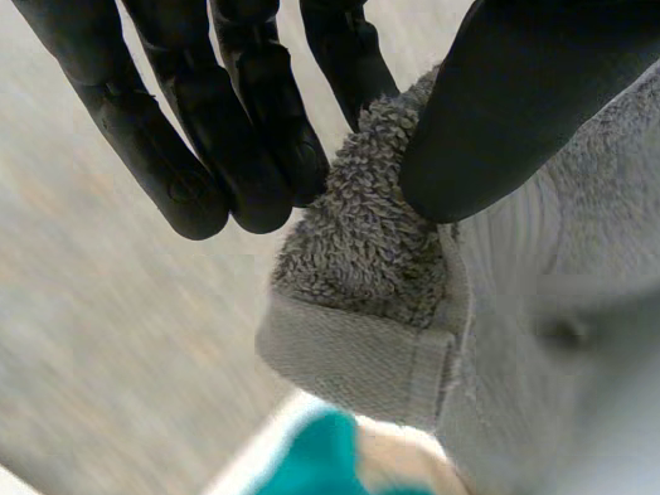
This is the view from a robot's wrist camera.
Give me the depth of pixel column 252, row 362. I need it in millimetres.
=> approx. 713 millimetres
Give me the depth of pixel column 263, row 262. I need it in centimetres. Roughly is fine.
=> approx. 70 centimetres
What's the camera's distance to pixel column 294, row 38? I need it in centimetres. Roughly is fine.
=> approx. 67 centimetres
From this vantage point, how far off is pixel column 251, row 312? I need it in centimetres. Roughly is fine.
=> approx. 70 centimetres
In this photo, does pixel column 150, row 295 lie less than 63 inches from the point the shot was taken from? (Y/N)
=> Y
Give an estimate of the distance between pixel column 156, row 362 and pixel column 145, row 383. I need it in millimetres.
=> approx. 32 millimetres
